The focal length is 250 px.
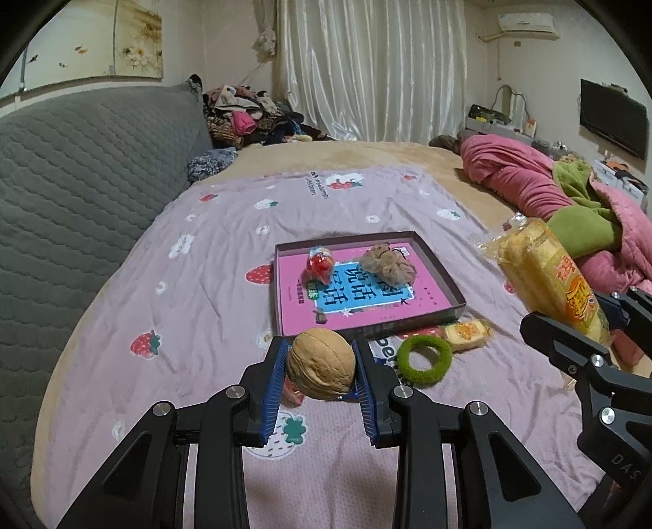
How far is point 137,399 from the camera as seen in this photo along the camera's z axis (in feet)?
0.837

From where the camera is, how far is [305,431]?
0.254 metres

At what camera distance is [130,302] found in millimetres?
401

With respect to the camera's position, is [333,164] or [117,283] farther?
[333,164]

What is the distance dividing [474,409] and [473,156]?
1.075m

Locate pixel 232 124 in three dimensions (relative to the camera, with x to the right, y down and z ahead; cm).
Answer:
(-62.9, -107.7, 143.2)

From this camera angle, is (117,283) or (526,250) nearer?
(526,250)

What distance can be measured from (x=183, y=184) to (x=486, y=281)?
1235mm

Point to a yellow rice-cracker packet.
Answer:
(546,277)

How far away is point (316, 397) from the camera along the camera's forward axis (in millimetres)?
102

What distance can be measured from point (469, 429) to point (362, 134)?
272.6cm

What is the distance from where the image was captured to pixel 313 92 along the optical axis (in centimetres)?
194.5

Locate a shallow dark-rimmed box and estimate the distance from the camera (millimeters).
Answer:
[442,277], 435 millimeters

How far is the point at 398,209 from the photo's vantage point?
25.23 inches

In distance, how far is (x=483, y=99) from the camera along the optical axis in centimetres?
211.4

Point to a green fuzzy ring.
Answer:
(425, 360)

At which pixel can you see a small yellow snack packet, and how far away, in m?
(467, 334), 0.322 m

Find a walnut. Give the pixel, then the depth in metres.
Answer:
(321,363), 0.099 metres

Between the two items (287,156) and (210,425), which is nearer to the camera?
(210,425)

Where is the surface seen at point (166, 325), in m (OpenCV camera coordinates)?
(-0.269, 0.080, 0.368)

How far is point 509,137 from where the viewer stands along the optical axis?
174.8 cm

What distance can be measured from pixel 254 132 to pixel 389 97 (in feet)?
5.189

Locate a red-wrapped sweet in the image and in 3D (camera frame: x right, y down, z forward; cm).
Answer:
(320, 265), at (-0.3, -2.3, 42.8)
